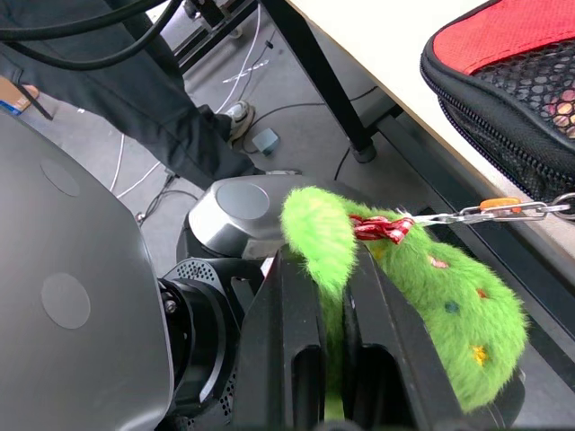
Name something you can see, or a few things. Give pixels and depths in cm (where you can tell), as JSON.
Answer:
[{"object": "table leg", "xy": [314, 72], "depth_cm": 74.0}, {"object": "fuzzy green pull tag", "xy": [423, 286], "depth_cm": 9.4}, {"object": "short chain", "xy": [485, 213]}]

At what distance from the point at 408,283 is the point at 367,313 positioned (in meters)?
0.036

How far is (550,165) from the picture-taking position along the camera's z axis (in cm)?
12.3

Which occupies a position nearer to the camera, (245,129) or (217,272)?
(217,272)

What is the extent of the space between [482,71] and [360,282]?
0.123m

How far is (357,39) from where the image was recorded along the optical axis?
27.0cm

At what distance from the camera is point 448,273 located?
0.305ft

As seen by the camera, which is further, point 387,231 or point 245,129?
point 245,129

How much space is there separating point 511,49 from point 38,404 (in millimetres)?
225

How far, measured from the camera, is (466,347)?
0.288 feet

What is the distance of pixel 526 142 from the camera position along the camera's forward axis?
5.10 inches

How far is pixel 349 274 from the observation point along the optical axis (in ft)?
0.239

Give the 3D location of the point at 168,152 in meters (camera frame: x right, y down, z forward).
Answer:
(-0.307, -0.166, 0.903)

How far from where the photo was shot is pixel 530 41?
137 mm

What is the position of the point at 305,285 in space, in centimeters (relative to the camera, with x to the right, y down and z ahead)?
(0.4, 1.4, 7.0)

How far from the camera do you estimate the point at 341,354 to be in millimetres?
70

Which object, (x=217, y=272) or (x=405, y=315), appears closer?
(x=405, y=315)
